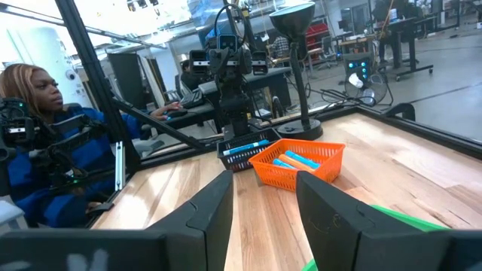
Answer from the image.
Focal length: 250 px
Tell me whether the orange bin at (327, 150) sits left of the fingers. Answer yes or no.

no

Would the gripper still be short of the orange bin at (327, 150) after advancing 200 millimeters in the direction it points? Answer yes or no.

yes

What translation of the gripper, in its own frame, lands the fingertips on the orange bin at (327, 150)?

right 150 millimeters, down 131 millimeters and forward 330 millimeters

